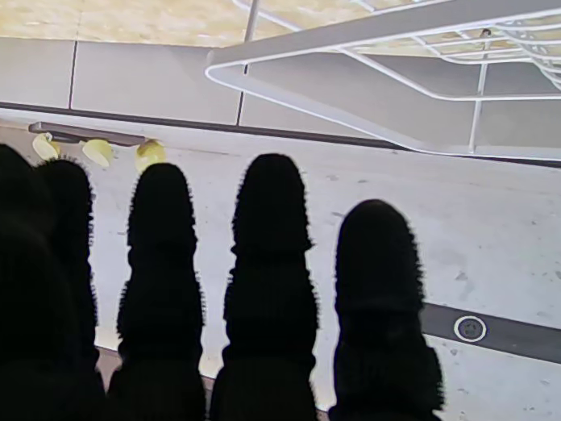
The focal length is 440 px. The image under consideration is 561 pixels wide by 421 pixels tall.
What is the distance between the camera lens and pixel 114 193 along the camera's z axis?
1.865ft

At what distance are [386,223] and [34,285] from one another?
3.01 inches

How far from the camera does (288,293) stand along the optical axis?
0.339ft

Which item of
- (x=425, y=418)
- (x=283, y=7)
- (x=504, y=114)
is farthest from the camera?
(x=504, y=114)

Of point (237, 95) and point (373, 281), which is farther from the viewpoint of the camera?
point (237, 95)

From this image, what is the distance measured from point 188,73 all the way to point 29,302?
0.533 m

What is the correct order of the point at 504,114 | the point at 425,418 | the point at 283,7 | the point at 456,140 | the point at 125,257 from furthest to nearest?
the point at 125,257 > the point at 456,140 > the point at 504,114 > the point at 283,7 > the point at 425,418

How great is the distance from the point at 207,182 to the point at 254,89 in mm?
309

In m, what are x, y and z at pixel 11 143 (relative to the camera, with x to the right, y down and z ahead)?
(-0.382, -0.097, 0.567)

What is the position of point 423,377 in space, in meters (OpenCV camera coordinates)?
(0.029, 0.035, 0.100)

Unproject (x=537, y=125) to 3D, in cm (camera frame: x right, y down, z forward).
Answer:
(23.5, -8.0, 47.8)

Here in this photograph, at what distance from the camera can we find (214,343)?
1.863 ft

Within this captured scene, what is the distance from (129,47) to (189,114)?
0.122m

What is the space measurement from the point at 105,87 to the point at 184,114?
0.116 meters

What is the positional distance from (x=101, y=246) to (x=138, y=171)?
11.9 centimetres

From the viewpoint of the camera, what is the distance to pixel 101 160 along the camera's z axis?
564mm

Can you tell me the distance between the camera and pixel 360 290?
4.07 inches

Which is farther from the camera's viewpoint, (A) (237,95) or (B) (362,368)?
(A) (237,95)

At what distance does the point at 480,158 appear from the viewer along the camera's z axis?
0.536 m

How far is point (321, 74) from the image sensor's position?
21.20 inches

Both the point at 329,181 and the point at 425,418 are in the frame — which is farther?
the point at 329,181

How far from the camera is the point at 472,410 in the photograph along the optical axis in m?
0.552

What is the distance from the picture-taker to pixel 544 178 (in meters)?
0.535
